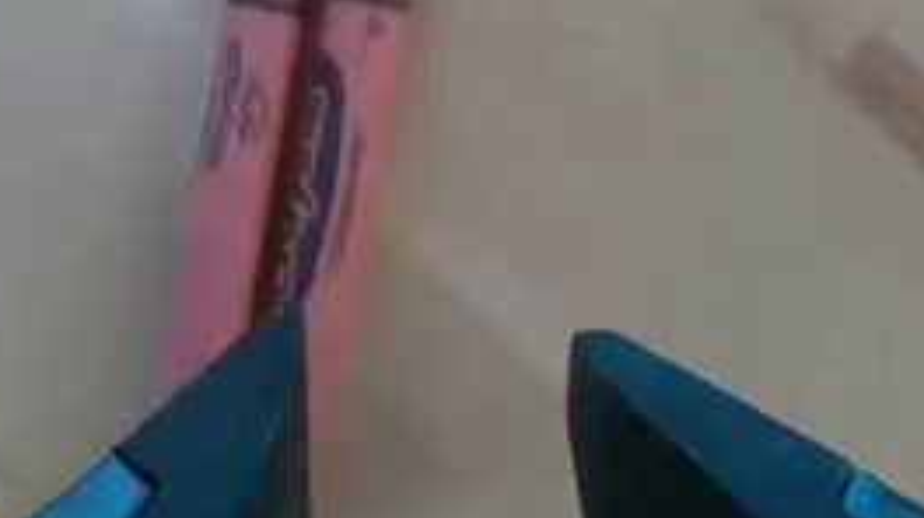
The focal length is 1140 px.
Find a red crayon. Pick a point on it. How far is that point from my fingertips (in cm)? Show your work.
Where the fingertips would meet: at (470, 369), depth: about 10.9 cm
Red crayon: at (351, 75), depth: about 12.3 cm
Ahead = object depth - fingertip depth = 12.3 - 10.9 = 1.4 cm
Right of the fingertips: about -1.1 cm
Down from the fingertips: about -2.9 cm
Straight-line distance = sqrt(ahead^2 + right^2 + down^2) = sqrt(1.4^2 + (-1.1)^2 + (-2.9)^2) = 3.4 cm
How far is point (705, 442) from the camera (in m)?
0.080
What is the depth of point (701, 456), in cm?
7.8
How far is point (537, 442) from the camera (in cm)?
12.8
